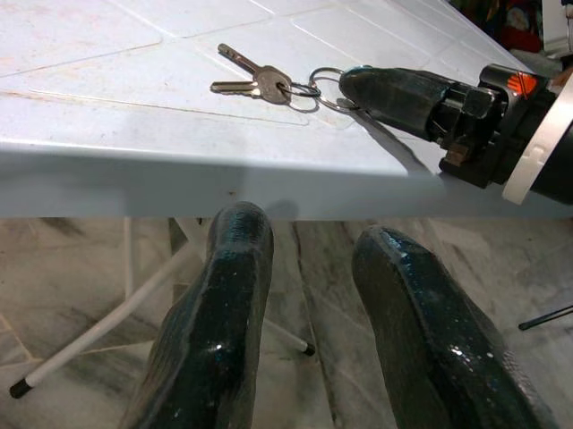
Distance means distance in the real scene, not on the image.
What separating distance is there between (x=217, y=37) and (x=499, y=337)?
0.22m

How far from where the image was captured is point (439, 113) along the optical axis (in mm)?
176

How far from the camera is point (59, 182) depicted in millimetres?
133

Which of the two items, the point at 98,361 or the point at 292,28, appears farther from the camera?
the point at 98,361

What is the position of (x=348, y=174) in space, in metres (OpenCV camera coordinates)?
(0.030, -0.021, 0.180)

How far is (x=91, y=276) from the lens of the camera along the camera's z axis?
2.730 feet

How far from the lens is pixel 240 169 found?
15.6cm

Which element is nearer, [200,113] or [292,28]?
[200,113]

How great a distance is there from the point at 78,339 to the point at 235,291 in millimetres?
757

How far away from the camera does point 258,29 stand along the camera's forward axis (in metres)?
0.25

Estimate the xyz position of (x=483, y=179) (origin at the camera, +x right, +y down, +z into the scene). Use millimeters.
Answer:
(96, -18, 178)

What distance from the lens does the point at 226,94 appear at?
0.18 metres

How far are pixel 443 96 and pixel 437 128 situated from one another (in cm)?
1.6

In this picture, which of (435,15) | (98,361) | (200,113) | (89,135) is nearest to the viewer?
(89,135)

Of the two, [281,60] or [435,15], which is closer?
[281,60]

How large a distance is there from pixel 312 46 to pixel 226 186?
6.38 inches

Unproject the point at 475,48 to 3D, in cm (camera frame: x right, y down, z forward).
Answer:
(23.1, -20.7, 44.3)

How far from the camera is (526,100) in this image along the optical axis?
0.514 feet

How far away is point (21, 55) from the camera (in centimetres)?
14.9

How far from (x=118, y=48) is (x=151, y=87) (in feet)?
0.11

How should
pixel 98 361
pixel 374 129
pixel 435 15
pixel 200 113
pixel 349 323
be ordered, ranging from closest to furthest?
pixel 200 113
pixel 374 129
pixel 435 15
pixel 98 361
pixel 349 323

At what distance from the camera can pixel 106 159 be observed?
0.13 m

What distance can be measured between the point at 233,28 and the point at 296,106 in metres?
0.08
